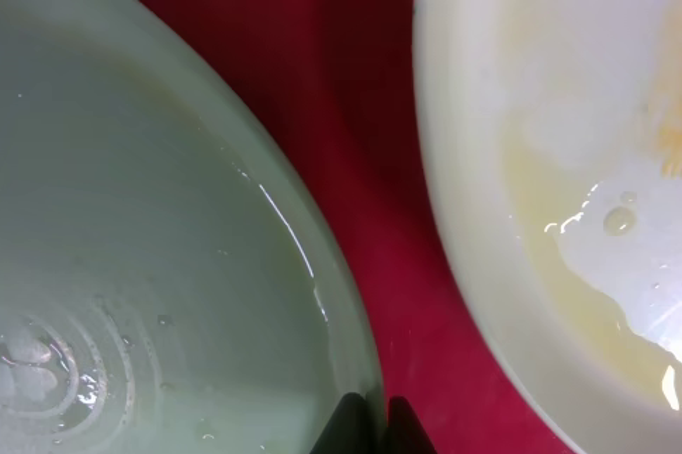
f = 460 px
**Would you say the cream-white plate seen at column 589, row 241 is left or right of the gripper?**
Right

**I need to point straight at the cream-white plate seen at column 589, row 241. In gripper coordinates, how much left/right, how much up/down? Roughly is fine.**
Right 4 cm, then up 4 cm

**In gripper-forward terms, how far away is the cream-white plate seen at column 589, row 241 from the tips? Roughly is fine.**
~1 cm

